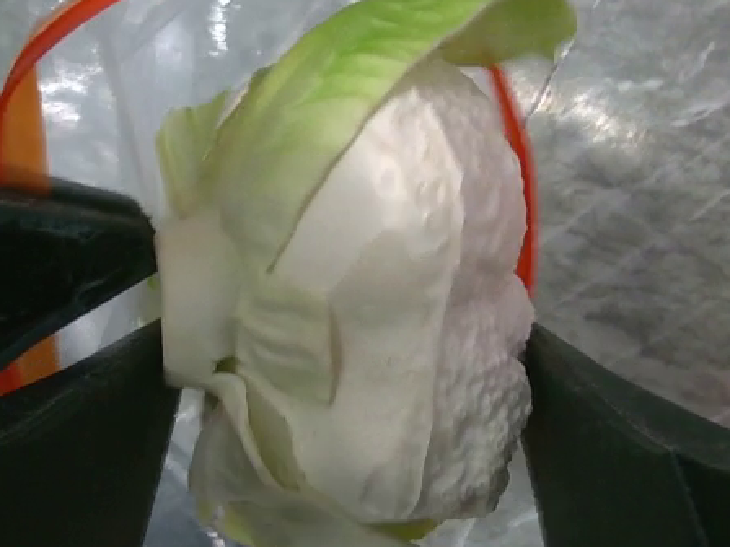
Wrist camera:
**How far away from the viewer does the white-green cauliflower located at (372, 341) sit? Answer in cm.**
about 10.5 cm

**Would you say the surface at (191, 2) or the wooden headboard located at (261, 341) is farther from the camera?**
wooden headboard not visible

